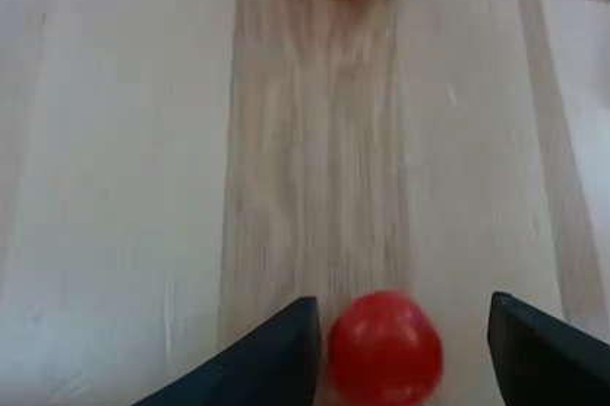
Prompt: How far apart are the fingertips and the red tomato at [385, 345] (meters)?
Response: 0.014 m

